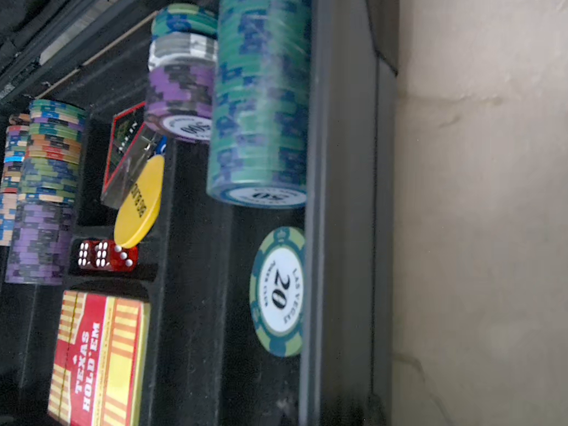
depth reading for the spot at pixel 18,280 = 25cm
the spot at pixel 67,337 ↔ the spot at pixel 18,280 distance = 6cm
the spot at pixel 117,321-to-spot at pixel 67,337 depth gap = 4cm
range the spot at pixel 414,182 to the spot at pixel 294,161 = 4cm
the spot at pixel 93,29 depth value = 19cm
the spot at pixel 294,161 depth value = 11cm
